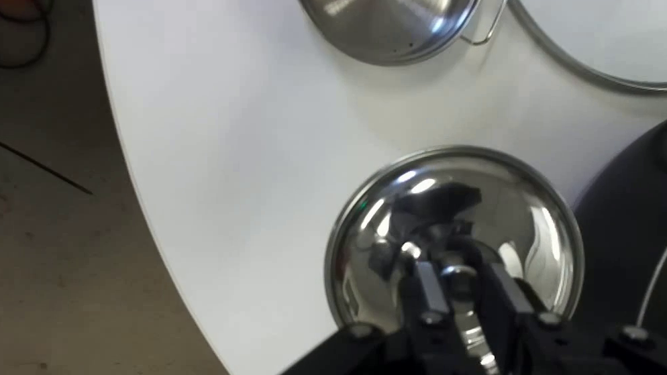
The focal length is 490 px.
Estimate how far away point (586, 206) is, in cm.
27.9
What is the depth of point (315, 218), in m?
0.309
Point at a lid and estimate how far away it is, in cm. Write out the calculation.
Location: (459, 192)
Edge pixels: (327, 246), (576, 225)
Apparent size = √((576 − 327)² + (246 − 225)²) = 250 px
Real size ≈ 9.7 cm
Depth = focal length × real size ÷ apparent size = 490 × 9.7 ÷ 250 = 19.0 cm
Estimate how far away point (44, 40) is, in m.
0.968
